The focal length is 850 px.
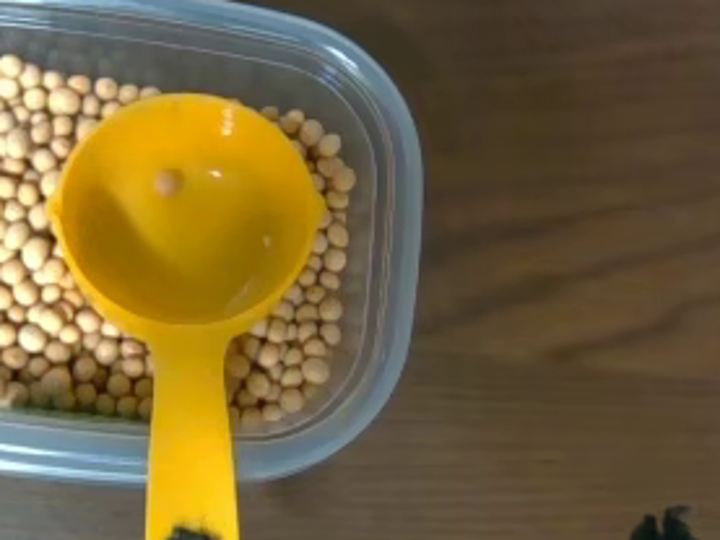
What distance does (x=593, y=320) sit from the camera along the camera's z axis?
0.308 metres

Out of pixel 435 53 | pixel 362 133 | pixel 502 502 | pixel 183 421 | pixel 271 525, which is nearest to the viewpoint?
pixel 183 421

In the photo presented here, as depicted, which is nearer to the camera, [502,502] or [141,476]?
[141,476]

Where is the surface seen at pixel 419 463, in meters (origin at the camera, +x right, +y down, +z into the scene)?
(0.019, 0.064, 0.284)

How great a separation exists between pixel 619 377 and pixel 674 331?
26mm

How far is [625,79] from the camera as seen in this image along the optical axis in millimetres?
327

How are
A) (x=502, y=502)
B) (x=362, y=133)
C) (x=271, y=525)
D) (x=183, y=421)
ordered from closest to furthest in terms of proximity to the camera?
(x=183, y=421), (x=362, y=133), (x=271, y=525), (x=502, y=502)

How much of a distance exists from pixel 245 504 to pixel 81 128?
0.128m

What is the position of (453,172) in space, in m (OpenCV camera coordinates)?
(0.030, -0.033, 0.304)

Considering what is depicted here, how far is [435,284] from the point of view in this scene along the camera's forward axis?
295 millimetres

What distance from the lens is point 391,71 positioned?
0.998 feet

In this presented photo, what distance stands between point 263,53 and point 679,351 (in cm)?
18.0

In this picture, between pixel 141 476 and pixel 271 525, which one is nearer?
pixel 141 476

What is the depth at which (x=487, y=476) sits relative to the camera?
28.9 cm

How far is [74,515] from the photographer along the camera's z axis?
25.0 cm

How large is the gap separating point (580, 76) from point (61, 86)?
0.184 m

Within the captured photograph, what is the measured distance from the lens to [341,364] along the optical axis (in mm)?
220

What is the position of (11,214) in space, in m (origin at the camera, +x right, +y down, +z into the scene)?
(-0.092, -0.016, 0.213)

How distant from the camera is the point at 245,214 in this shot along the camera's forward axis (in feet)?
0.753

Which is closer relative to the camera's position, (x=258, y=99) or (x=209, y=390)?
(x=209, y=390)

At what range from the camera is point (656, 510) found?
0.303 metres

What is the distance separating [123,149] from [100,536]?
0.122m

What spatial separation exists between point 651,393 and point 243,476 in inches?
6.53
